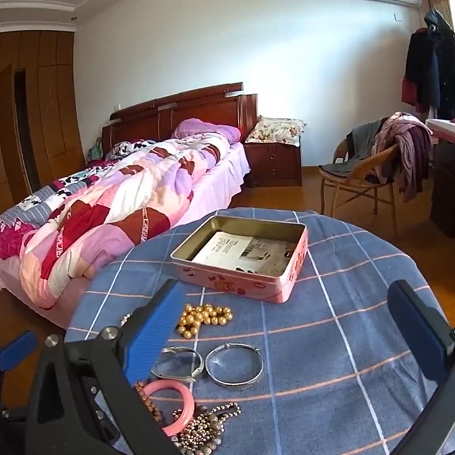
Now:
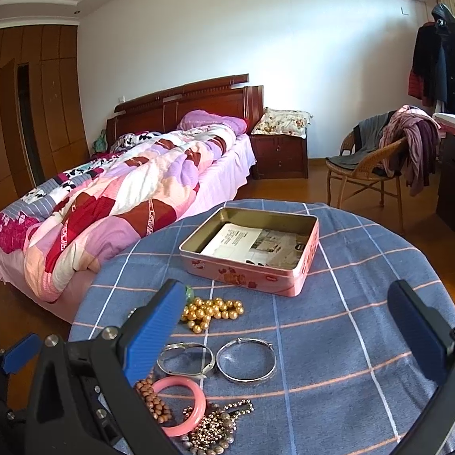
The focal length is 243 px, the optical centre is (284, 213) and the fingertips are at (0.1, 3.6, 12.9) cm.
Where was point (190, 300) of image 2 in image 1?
[183, 305]
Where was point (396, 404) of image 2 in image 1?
[382, 408]
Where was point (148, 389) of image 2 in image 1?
[139, 391]
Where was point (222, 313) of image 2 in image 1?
[212, 319]
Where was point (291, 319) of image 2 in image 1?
[278, 324]
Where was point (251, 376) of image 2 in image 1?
[239, 380]
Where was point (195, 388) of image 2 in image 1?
[185, 391]
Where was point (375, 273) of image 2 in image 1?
[363, 279]
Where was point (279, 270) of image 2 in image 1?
[268, 277]
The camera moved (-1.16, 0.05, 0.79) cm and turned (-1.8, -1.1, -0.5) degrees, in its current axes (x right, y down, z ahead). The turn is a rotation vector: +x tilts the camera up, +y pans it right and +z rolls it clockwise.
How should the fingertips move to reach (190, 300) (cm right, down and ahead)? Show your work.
Match in image 1: (183, 305)
Lens distortion: too large to triangulate
Depth: about 29.6 cm
Right of the camera: about -12.6 cm
Down from the camera: about 11.8 cm
Offset = (right, down, depth) - fingertips = (-12.6, 11.8, 29.6) - (0.1, 3.6, 12.9) = (-12.7, 8.2, 16.7) cm
Is that point where the fingertips would close? no
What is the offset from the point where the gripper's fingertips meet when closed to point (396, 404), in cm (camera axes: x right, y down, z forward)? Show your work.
Match in image 1: (382, 408)
Lens distortion: too large to triangulate
Depth: about 15.9 cm
Right of the camera: about 10.8 cm
Down from the camera: about 18.3 cm
Offset = (right, down, depth) - fingertips = (10.8, 18.3, 15.9) - (0.1, 3.6, 12.9) = (10.7, 14.7, 3.0) cm
Is that point where the fingertips would close? no
